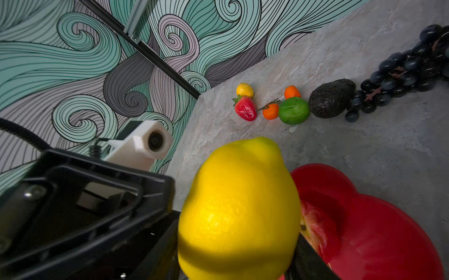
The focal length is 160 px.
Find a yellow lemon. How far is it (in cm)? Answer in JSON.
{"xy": [239, 228], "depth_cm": 6.5}
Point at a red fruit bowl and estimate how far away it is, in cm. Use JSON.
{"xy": [387, 249], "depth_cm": 16.5}
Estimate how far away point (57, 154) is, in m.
0.086
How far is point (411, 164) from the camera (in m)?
0.199
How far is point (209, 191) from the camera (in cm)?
7.1
